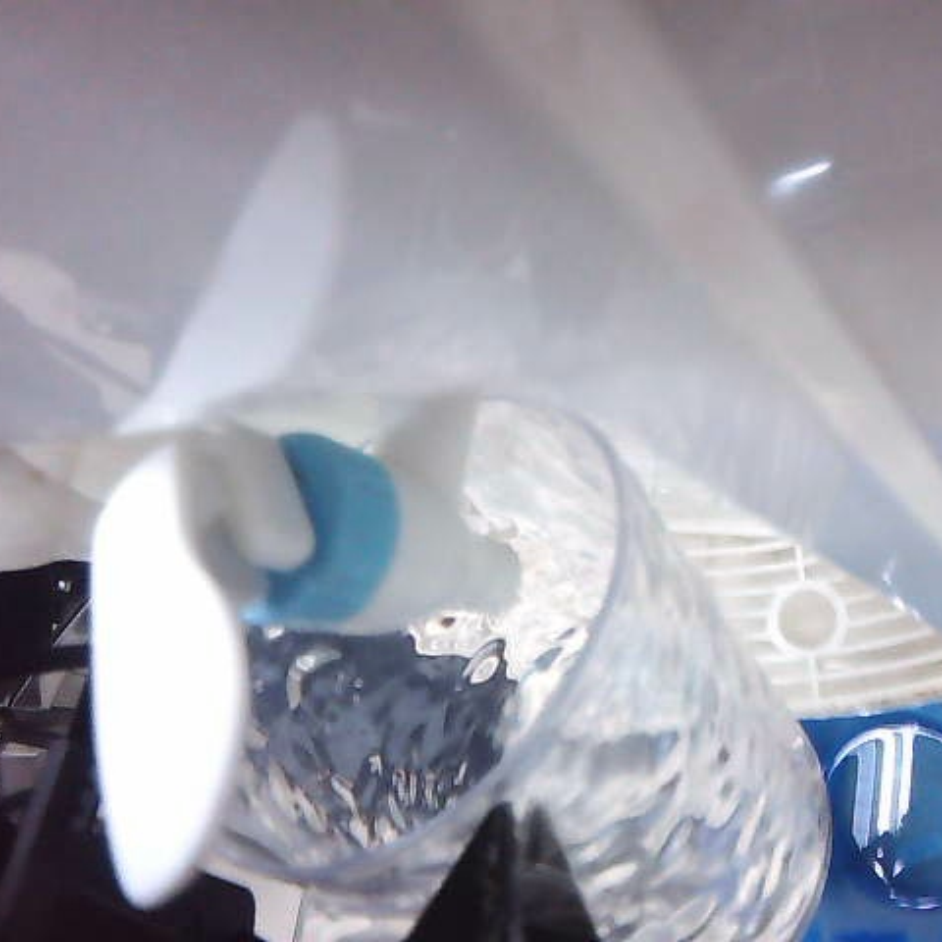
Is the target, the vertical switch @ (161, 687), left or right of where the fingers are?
Left.
